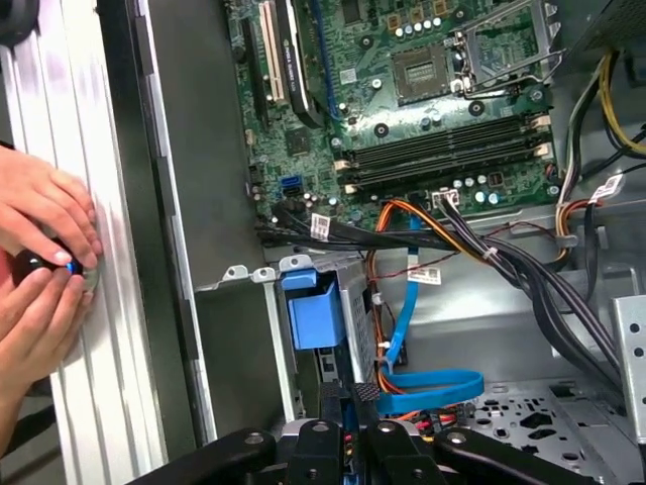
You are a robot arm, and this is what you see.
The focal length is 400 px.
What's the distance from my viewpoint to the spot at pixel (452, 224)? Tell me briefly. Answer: Roughly 27.6 cm.
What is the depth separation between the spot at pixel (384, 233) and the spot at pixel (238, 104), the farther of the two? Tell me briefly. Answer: That's about 9.3 cm.
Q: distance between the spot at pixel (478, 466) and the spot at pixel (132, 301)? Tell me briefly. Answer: Close to 40.2 cm.
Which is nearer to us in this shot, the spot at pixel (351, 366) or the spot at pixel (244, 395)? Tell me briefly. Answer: The spot at pixel (351, 366).
